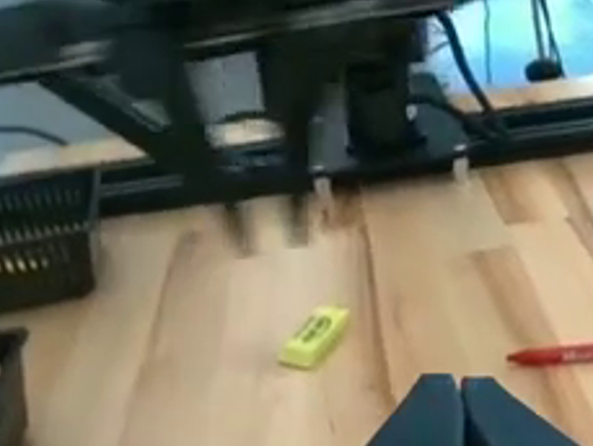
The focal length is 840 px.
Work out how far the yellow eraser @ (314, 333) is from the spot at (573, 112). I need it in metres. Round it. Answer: Around 0.35 m.
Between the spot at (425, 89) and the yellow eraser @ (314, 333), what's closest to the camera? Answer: The yellow eraser @ (314, 333).
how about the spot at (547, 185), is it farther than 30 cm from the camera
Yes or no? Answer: Yes.
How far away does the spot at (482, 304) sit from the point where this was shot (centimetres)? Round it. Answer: Around 48 cm.
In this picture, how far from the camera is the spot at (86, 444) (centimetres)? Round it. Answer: Around 43 cm.
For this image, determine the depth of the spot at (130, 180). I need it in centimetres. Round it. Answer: Around 70 cm.
